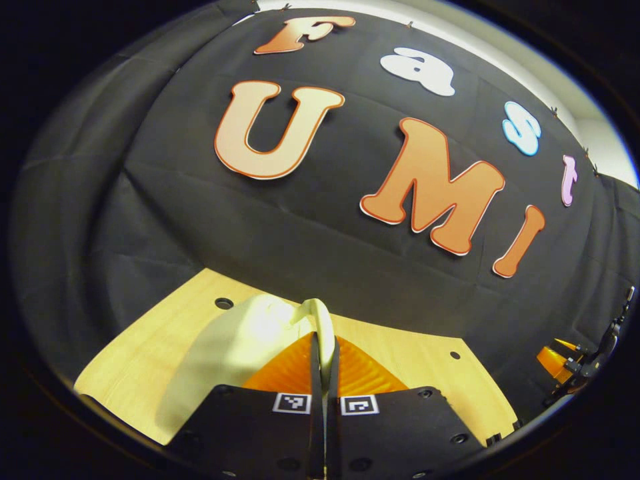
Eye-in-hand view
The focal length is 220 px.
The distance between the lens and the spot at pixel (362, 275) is 58.4 centimetres.
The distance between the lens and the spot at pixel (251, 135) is 43.8 centimetres.
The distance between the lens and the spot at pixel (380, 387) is 7.3 centimetres.
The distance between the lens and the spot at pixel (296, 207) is 51.3 centimetres.
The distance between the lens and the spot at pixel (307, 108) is 40.2 centimetres.
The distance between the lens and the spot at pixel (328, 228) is 53.0 centimetres.
